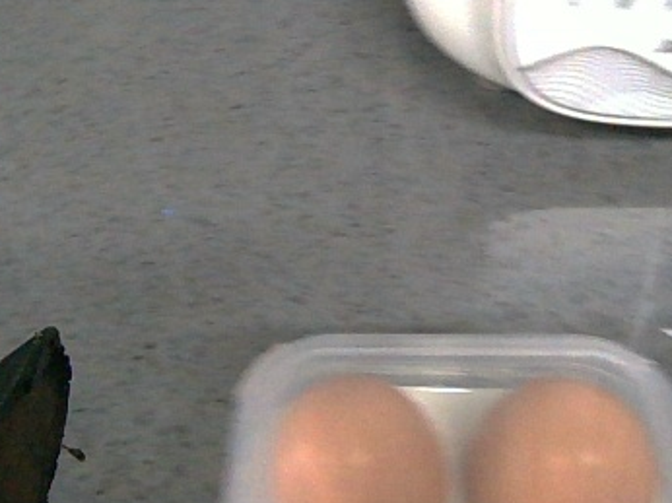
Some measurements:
### Do you know how far the fingertips are from the box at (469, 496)?
3.3 inches.

